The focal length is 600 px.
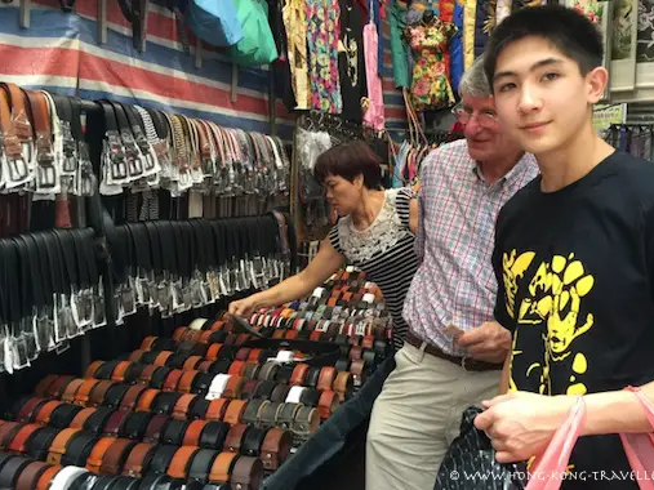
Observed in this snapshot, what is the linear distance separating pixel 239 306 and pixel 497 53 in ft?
4.91

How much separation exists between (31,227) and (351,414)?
119 centimetres

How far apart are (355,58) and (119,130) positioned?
2.73 m

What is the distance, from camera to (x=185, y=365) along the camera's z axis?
84.4 inches

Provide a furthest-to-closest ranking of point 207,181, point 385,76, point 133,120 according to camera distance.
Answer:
point 385,76
point 207,181
point 133,120

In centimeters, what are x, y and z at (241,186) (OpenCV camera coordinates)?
(-38, -26, 266)

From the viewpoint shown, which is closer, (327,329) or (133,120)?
(133,120)

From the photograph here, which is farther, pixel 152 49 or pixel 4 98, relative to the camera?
pixel 152 49

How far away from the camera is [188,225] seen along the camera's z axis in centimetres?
235

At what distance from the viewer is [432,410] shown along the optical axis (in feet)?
5.61

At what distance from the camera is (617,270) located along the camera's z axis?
0.85 m

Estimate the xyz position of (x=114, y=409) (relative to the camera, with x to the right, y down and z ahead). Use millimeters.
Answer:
(-636, 491, 1804)

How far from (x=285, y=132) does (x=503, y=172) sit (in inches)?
91.8

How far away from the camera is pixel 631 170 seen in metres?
0.87

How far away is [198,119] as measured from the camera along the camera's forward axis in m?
2.67

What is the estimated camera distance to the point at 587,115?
0.92 meters

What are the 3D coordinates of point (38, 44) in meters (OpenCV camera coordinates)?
(-0.97, -0.67, 2.03)

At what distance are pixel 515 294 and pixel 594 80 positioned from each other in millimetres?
381

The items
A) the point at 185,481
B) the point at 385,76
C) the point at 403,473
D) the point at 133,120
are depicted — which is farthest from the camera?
the point at 385,76

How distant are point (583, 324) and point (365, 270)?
141cm

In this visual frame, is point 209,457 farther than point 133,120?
No

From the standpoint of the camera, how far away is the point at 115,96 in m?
2.39

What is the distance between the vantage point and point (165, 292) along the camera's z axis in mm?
2213
